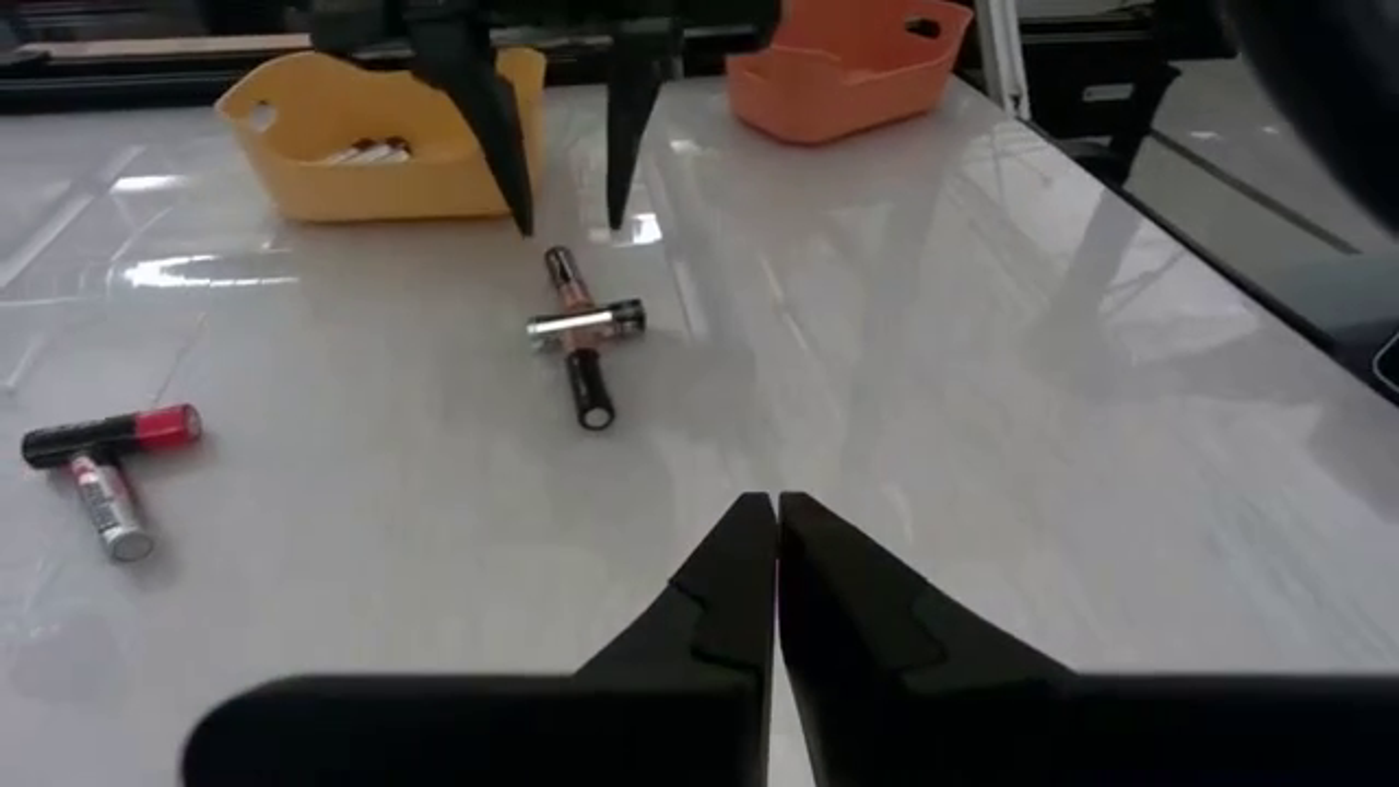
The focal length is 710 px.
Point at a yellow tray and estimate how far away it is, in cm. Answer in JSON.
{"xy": [333, 106], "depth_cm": 40.2}
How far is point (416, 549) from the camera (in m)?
0.22
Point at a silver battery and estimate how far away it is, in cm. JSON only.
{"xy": [103, 492], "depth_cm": 22.3}
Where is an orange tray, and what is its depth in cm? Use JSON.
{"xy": [833, 77], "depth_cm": 41.6}
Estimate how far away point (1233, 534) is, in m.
0.23
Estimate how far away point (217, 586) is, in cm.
21.1
